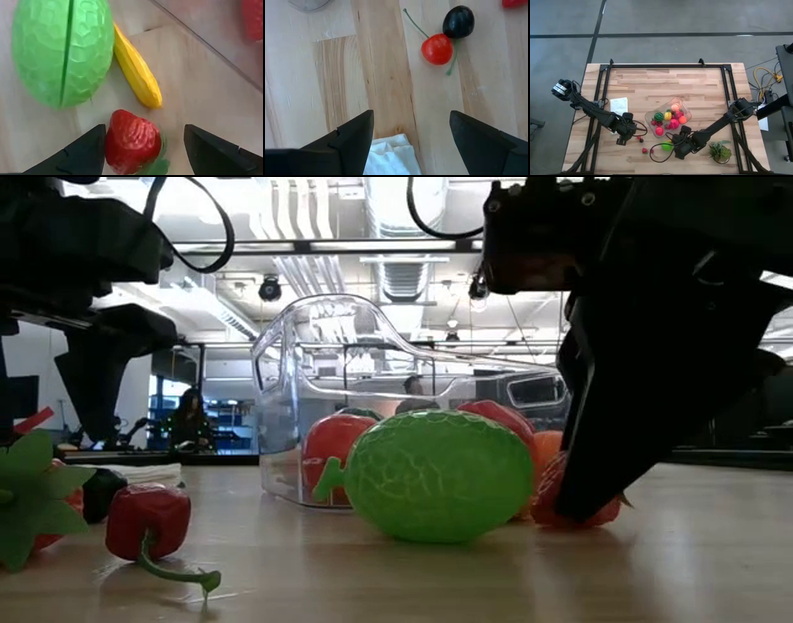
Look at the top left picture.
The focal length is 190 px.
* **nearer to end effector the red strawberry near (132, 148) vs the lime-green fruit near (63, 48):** red strawberry
